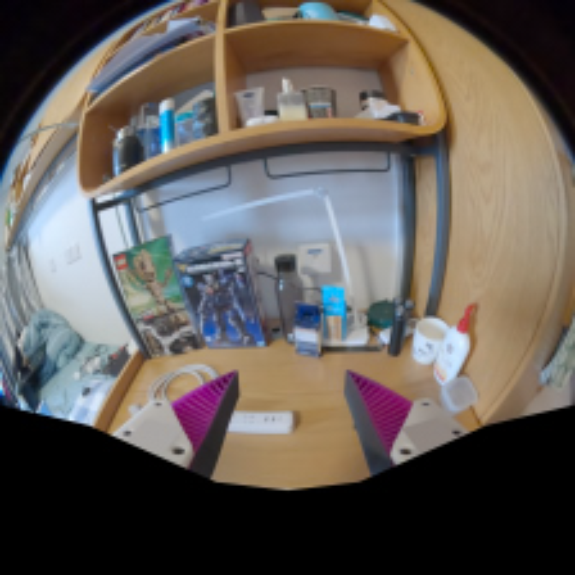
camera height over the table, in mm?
It's 435 millimetres up.
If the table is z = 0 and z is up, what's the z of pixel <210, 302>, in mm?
Its height is 174 millimetres.
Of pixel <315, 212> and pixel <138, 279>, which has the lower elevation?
Pixel <138, 279> is lower.
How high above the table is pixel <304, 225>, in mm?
It's 298 millimetres up.
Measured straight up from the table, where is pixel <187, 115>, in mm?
Its height is 637 millimetres.
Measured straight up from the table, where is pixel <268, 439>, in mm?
Its height is 0 millimetres.
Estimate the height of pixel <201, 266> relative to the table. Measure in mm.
Its height is 277 millimetres.
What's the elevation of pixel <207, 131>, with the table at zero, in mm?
It's 563 millimetres up.
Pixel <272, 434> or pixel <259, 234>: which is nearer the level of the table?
It's pixel <272, 434>.
